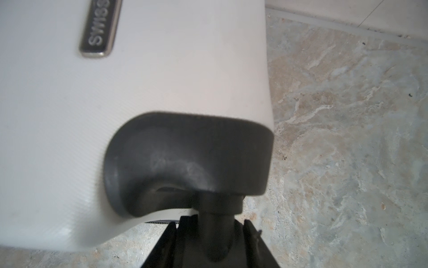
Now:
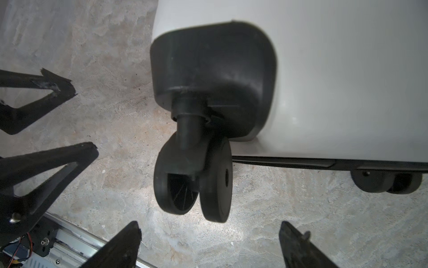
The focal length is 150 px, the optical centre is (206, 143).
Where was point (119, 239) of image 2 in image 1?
on the gripper
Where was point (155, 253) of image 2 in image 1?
out of view
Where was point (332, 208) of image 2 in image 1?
out of view
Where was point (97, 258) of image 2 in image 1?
on the gripper
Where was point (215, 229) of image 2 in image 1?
out of view
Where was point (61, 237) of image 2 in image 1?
out of view
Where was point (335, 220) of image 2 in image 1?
out of view
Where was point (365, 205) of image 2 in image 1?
out of view
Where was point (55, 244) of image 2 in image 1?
out of view
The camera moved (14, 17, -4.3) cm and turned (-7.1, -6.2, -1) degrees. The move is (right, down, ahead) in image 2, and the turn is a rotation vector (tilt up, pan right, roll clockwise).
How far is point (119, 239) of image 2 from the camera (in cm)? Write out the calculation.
In image 1: it moves with the camera, so can't triangulate
Depth by eye ≈ 7.6 cm
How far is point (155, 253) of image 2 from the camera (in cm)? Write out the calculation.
In image 1: out of view, so can't triangulate
Depth by eye ≈ 31.1 cm
